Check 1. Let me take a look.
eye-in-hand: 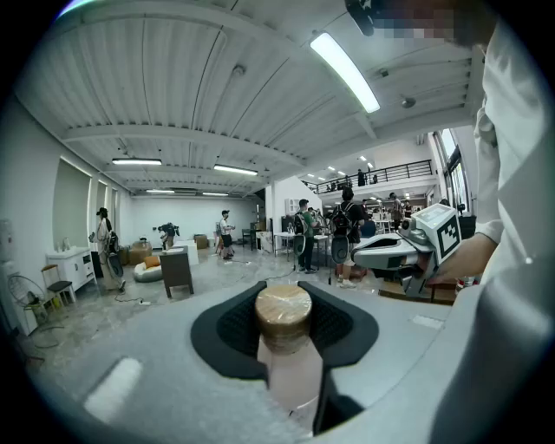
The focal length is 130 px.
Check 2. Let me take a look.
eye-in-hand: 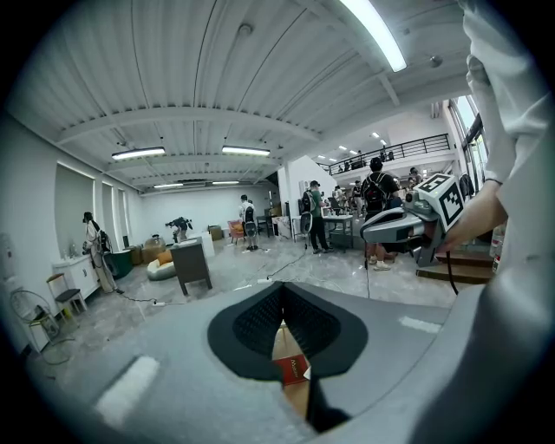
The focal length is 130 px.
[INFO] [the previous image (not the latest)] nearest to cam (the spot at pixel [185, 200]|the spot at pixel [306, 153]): The spot at pixel [306, 153].
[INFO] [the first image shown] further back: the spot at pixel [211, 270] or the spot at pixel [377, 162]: The spot at pixel [377, 162].
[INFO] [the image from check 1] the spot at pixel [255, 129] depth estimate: 212 centimetres.
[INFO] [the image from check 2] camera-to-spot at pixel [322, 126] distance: 256 centimetres.
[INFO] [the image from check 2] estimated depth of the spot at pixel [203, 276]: 178 centimetres.
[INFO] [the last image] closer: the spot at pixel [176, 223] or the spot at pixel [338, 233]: The spot at pixel [338, 233].
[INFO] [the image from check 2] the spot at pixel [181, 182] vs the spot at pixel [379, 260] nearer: The spot at pixel [379, 260].
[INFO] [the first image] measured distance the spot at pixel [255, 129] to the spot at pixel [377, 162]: 794 centimetres.
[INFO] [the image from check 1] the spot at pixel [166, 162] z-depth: 280 centimetres.
